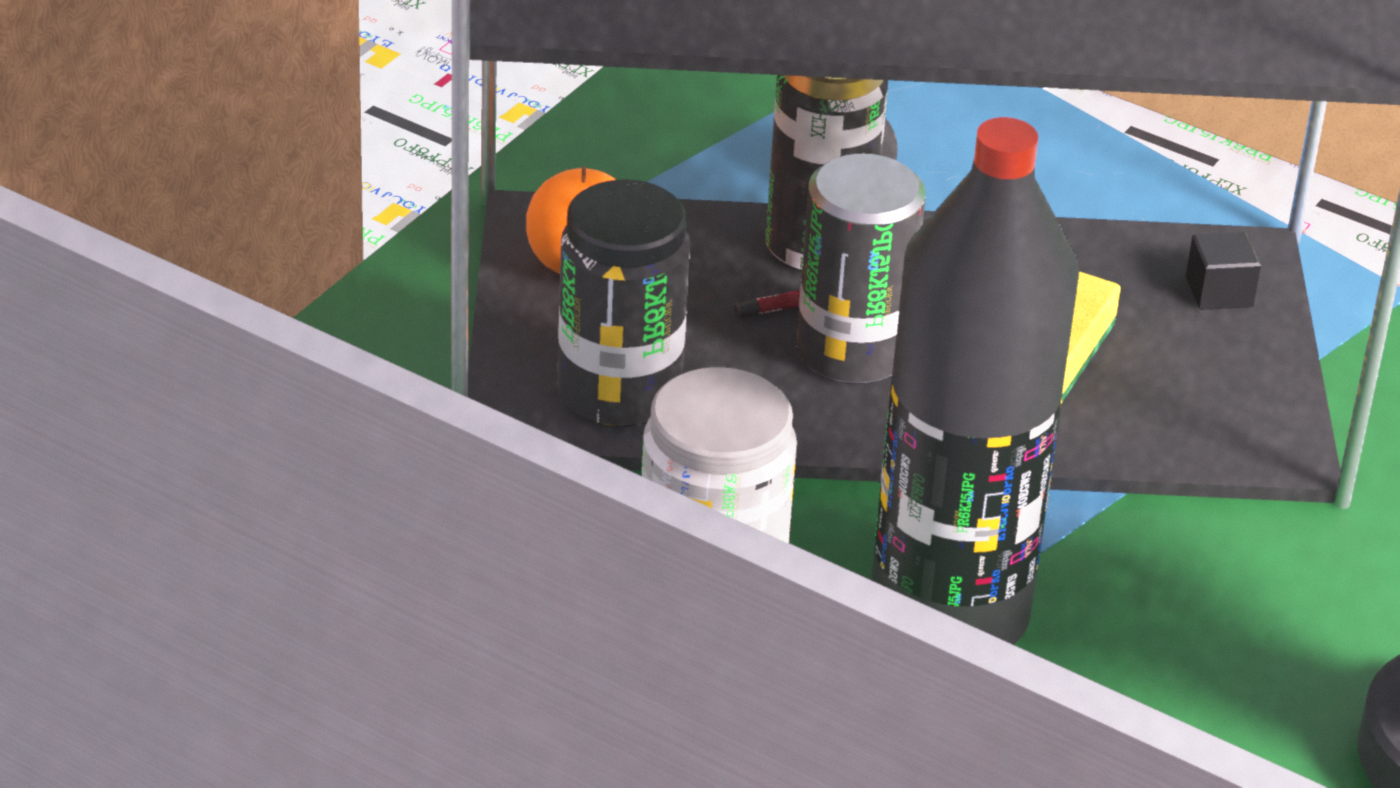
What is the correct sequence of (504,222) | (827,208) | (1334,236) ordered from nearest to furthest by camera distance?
1. (827,208)
2. (504,222)
3. (1334,236)

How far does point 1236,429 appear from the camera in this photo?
202.8 cm

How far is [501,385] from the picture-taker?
2.03 meters

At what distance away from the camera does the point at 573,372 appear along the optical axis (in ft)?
6.52

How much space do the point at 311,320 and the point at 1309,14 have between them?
0.61m

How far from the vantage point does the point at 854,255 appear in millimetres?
1981

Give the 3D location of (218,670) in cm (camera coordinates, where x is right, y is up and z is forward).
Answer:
(-24.7, -14.2, 181.3)

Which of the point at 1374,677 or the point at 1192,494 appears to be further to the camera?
the point at 1192,494

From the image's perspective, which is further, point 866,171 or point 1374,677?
point 866,171

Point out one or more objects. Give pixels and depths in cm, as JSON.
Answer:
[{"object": "jar", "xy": [621, 300], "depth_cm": 194.0}, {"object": "can", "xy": [855, 265], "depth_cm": 198.6}]

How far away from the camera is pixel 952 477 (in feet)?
5.92

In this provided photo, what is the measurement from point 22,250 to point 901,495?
465 mm

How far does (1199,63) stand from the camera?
1.83 m

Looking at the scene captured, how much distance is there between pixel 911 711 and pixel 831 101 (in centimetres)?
59.2

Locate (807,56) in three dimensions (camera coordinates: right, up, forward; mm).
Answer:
(55, 174, 1818)

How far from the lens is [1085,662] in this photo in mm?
1886

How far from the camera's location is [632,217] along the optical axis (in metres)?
1.94

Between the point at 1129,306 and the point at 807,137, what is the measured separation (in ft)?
0.73
